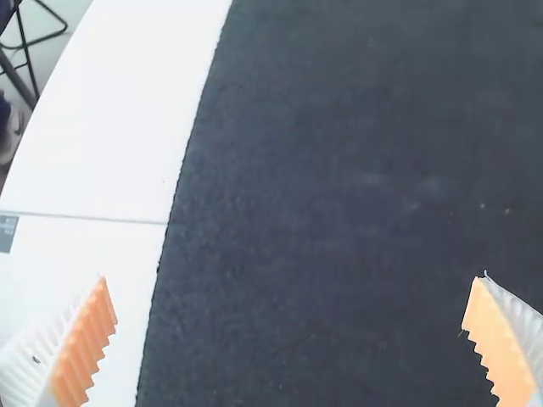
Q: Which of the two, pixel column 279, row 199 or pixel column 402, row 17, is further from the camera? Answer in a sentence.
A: Of pixel column 279, row 199 and pixel column 402, row 17, the one with the larger depth is pixel column 402, row 17.
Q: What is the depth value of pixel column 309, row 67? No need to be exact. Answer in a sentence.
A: Relative to the camera, pixel column 309, row 67 sits at a depth of 50 cm.
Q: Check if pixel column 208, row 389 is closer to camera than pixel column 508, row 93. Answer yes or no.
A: Yes
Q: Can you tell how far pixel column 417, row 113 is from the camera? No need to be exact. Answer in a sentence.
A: Pixel column 417, row 113 sits 45 cm from the camera.
